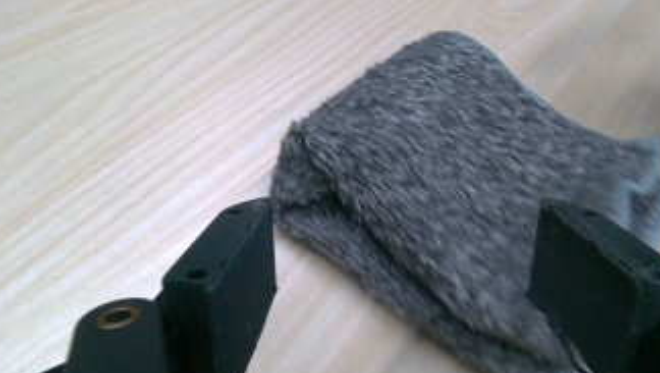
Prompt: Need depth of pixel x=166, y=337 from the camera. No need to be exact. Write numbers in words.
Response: Three inches

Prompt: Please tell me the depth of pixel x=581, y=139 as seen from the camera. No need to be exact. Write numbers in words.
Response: Eight inches

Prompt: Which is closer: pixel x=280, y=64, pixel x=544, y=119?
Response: Pixel x=544, y=119

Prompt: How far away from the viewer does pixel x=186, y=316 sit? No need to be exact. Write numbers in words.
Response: Three inches

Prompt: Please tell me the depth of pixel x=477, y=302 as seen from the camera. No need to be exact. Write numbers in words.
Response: Six inches

